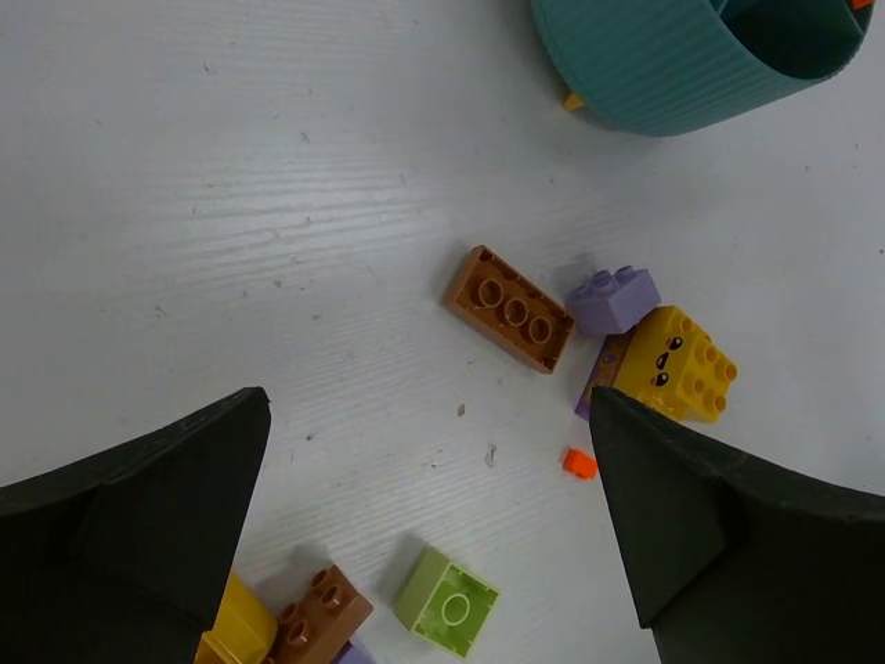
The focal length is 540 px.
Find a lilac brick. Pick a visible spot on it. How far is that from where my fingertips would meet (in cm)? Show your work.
Where the fingertips would meet: pixel (425, 398), depth ≈ 14.9 cm
Lilac brick: pixel (610, 303), depth ≈ 25.4 cm
Ahead = object depth - fingertip depth = 25.4 - 14.9 = 10.5 cm
Right of the fingertips ≈ 8.3 cm
Down from the fingertips ≈ -3.3 cm
Total distance = √(ahead² + right² + down²) = √(10.5² + 8.3² + (-3.3)²) = 13.8 cm
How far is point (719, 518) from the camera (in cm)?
7.9
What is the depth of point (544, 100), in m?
0.277
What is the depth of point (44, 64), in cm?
18.0
